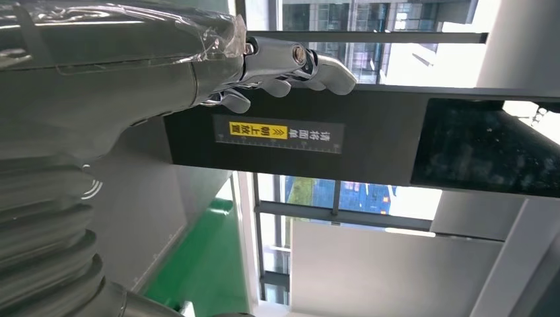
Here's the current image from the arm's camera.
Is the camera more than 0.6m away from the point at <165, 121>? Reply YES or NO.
NO
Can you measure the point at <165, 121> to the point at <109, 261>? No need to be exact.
0.22m
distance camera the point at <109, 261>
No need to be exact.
0.36m
